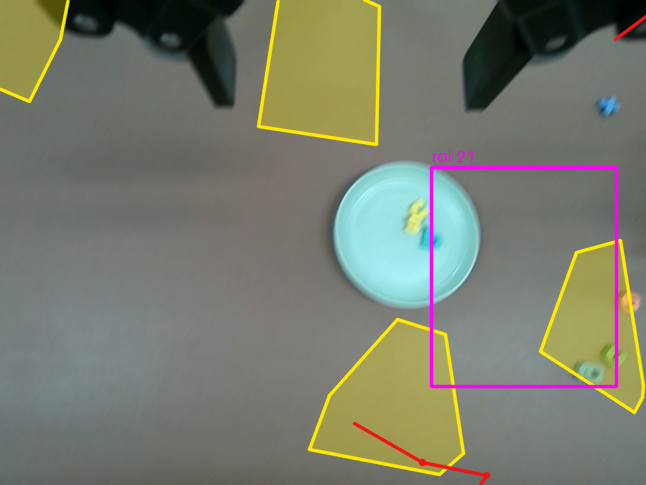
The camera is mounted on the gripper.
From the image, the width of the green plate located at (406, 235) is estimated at 8 in.
